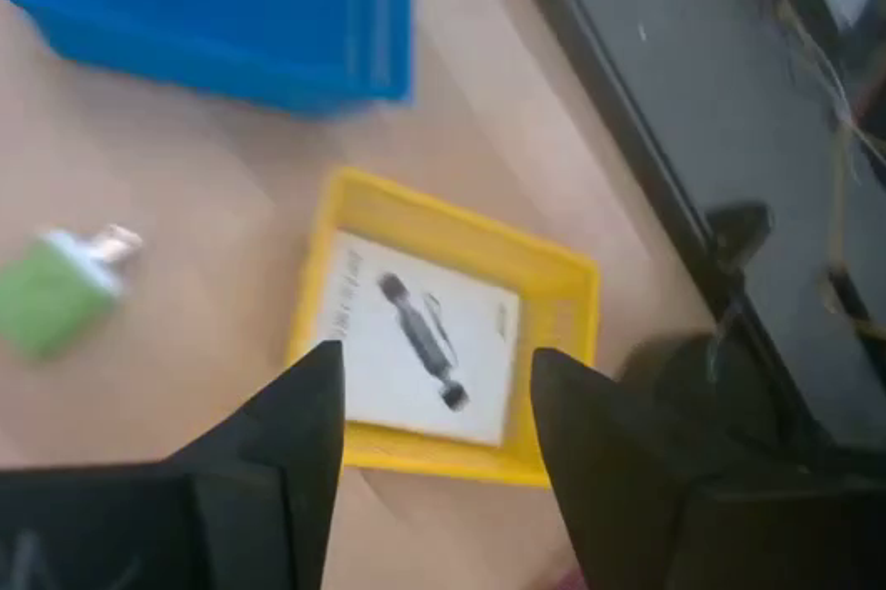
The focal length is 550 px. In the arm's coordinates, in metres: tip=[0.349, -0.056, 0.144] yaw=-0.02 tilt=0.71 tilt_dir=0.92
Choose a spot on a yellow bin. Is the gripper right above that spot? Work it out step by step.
Yellow bin: at (564, 307)
Spot straight below the gripper: (262, 391)
Error right in the image ≈ 0.148 m
Error up in the image ≈ 0.045 m
Image right, in the arm's axes = (cos(yaw), sin(yaw)) = (cos(-0.02), sin(-0.02)) = (1.000, -0.020)
Image up, in the arm's axes = (-sin(yaw), cos(yaw)) = (0.020, 1.000)
Move = error right × image right + error up × image up = 0.148 × (1.000, -0.020) + 0.045 × (0.020, 1.000) = (0.149, 0.042) m
Target = tip + move = (0.349, -0.056) + (0.149, 0.042) = (0.498, -0.014) m
Distance to move = √(0.149² + 0.042²) = 0.155 m
Lined up (within 0.02 m)? 0.155 ≥ 0.02, so no
